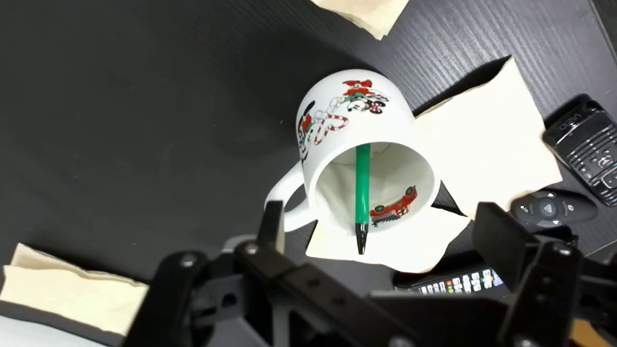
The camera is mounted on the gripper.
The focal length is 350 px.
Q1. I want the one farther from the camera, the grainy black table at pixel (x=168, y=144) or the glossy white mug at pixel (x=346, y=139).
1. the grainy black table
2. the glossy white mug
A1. 1

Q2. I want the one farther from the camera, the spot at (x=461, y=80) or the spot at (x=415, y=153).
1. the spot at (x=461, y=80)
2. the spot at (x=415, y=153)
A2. 1

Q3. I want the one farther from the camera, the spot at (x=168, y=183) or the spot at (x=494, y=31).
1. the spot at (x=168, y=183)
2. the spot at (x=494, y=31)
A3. 1

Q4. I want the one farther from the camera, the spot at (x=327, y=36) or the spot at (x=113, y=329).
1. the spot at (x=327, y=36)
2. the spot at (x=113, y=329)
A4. 2

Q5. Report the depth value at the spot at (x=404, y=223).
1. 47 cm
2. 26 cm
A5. 2

